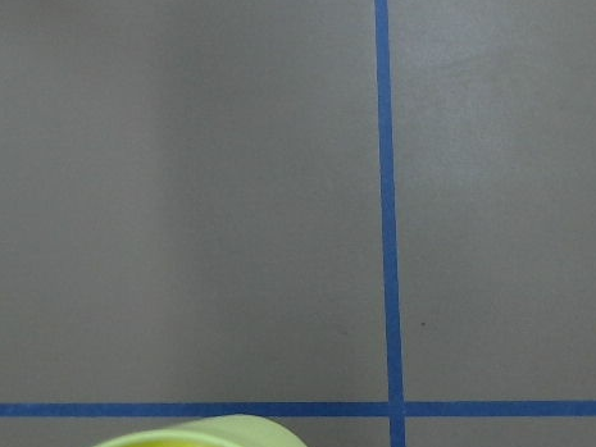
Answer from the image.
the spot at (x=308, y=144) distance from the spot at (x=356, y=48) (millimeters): 88
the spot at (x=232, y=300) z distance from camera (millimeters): 435
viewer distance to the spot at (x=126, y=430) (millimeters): 422
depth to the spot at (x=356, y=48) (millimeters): 471
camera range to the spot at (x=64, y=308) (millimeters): 450
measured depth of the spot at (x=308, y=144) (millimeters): 457
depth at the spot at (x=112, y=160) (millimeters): 476
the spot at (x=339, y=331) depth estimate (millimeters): 420
